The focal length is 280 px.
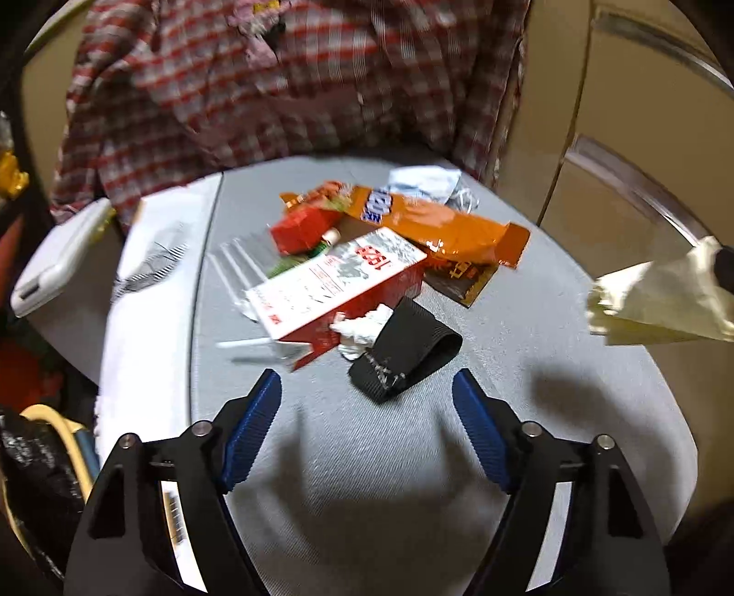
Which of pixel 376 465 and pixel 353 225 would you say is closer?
pixel 376 465

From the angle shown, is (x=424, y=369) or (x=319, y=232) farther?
(x=319, y=232)

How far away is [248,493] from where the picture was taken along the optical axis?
12.0cm

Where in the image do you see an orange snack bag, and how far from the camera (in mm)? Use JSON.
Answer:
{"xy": [436, 225], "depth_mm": 239}

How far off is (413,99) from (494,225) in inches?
8.83

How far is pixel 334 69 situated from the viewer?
286mm

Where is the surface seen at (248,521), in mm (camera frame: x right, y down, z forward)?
(-65, 121, 108)

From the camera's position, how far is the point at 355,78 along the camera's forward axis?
29.7 centimetres

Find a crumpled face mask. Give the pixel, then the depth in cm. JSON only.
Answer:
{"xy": [425, 181], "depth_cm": 30.2}

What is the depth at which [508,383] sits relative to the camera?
17.3 centimetres

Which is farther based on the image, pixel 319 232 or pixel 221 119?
pixel 221 119

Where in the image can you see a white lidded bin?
[55, 262]

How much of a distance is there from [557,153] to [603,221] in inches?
3.75

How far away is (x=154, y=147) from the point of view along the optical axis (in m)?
0.356

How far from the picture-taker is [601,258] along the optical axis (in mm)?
229

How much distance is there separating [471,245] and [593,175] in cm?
18.0

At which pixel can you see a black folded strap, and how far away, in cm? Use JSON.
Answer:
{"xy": [406, 355], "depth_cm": 13.9}

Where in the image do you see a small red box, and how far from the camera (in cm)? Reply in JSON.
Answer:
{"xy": [303, 229], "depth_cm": 23.3}

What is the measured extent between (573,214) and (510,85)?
7.18 inches

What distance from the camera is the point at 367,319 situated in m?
0.160

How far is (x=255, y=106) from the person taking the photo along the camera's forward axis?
35.6 centimetres

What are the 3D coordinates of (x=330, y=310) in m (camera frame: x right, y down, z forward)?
(-0.022, 0.007, 0.164)
